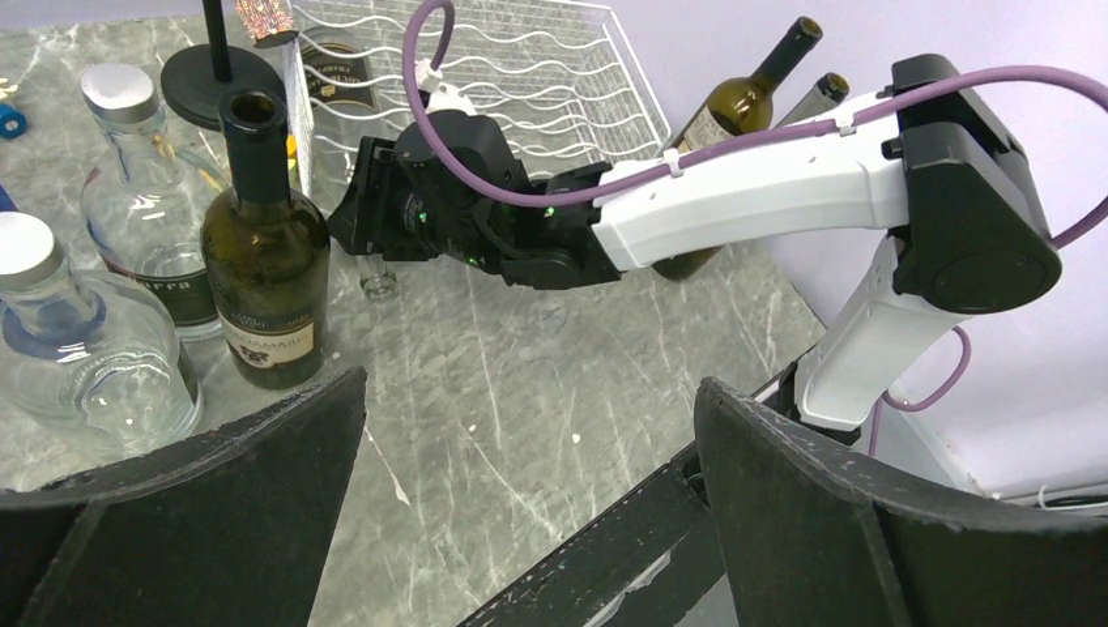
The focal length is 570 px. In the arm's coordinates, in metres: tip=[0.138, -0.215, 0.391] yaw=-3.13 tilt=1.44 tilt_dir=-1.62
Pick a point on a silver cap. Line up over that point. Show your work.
Silver cap: at (116, 85)
Going straight down, the gripper lands at: (361, 563)
Offset right in the image ≈ -0.191 m
Offset up in the image ≈ 0.198 m
Image right, in the arm's axes = (cos(yaw), sin(yaw)) = (cos(-3.13), sin(-3.13)) = (-1.000, -0.012)
Image up, in the arm's axes = (-sin(yaw), cos(yaw)) = (0.012, -1.000)
Move = offset right × image right + offset up × image up = -0.191 × (-1.000, -0.012) + 0.198 × (0.012, -1.000) = (0.193, -0.196) m
Target = tip + move = (0.138, -0.215) + (0.193, -0.196) = (0.331, -0.411) m
Length of the move = √(0.193² + (-0.196)²) = 0.275 m
Already lined up (within 0.02 m)? 0.275 ≥ 0.02, so no
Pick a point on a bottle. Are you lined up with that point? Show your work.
Bottle: at (267, 238)
Going straight down, the gripper lands at: (361, 563)
Offset right in the image ≈ -0.102 m
Offset up in the image ≈ 0.145 m
Image right, in the arm's axes = (cos(yaw), sin(yaw)) = (cos(-3.13), sin(-3.13)) = (-1.000, -0.012)
Image up, in the arm's axes = (-sin(yaw), cos(yaw)) = (0.012, -1.000)
Move = offset right × image right + offset up × image up = -0.102 × (-1.000, -0.012) + 0.145 × (0.012, -1.000) = (0.104, -0.144) m
Target = tip + move = (0.138, -0.215) + (0.104, -0.144) = (0.242, -0.359) m
Length of the move = √(0.104² + (-0.144)²) = 0.178 m
Lined up (within 0.02 m)? 0.178 ≥ 0.02, so no
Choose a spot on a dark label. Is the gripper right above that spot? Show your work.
Dark label: at (182, 293)
Going straight down, the gripper lands at: (361, 563)
Offset right in the image ≈ -0.166 m
Offset up in the image ≈ 0.162 m
Image right, in the arm's axes = (cos(yaw), sin(yaw)) = (cos(-3.13), sin(-3.13)) = (-1.000, -0.012)
Image up, in the arm's axes = (-sin(yaw), cos(yaw)) = (0.012, -1.000)
Move = offset right × image right + offset up × image up = -0.166 × (-1.000, -0.012) + 0.162 × (0.012, -1.000) = (0.168, -0.160) m
Target = tip + move = (0.138, -0.215) + (0.168, -0.160) = (0.306, -0.375) m
Length of the move = √(0.168² + (-0.160)²) = 0.232 m
Lined up (within 0.02 m)? 0.232 ≥ 0.02, so no
